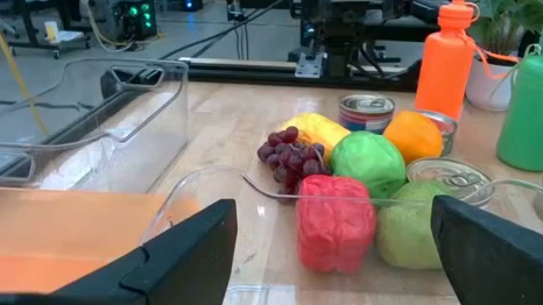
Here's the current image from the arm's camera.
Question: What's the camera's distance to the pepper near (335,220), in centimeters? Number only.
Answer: 29.6

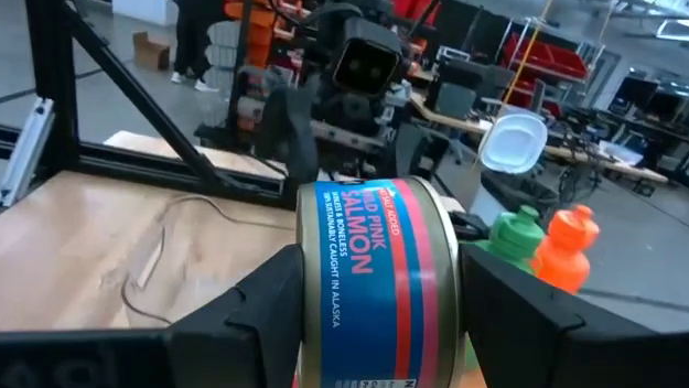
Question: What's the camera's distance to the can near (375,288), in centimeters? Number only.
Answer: 9.3

